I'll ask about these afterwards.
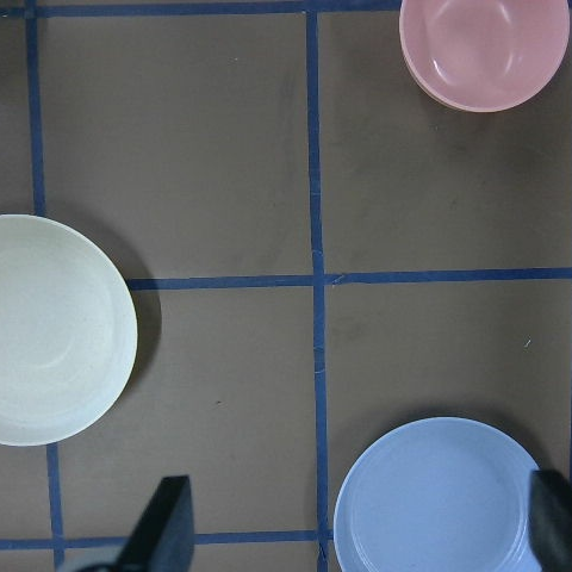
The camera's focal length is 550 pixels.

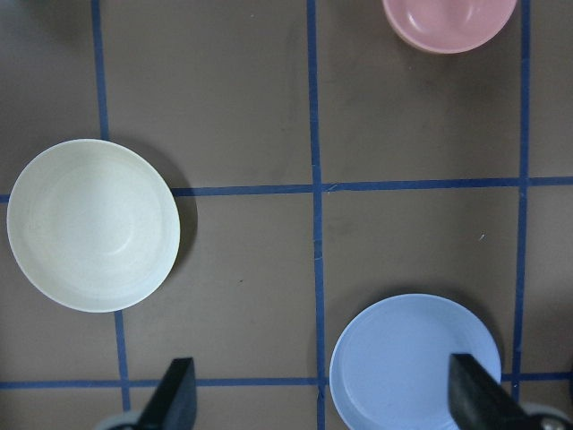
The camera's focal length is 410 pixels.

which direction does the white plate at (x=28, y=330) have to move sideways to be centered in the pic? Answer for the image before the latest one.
Right.

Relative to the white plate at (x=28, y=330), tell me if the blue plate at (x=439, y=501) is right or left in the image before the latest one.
Right.

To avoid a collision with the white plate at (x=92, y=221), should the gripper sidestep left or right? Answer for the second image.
Right.

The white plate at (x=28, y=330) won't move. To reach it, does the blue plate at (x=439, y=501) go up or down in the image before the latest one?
Up.

